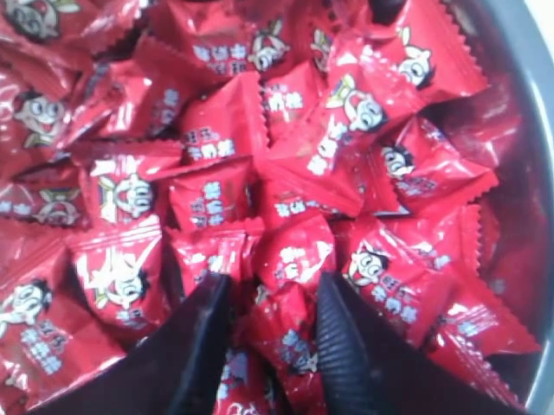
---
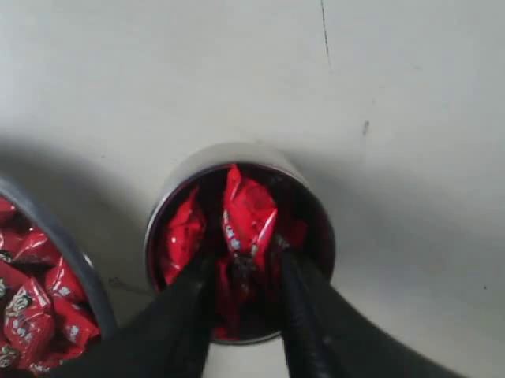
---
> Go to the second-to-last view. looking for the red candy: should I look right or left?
left
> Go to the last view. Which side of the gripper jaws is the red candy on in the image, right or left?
left
